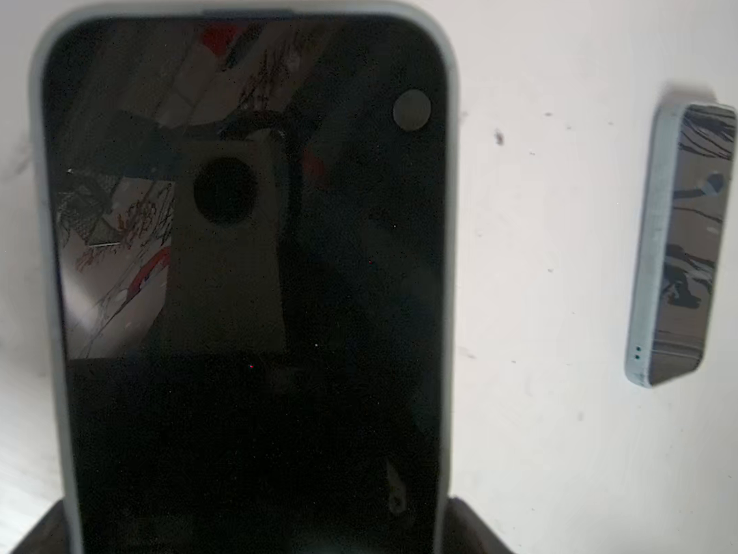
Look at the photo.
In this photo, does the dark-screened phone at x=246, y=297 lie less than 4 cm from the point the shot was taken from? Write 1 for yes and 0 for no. 0
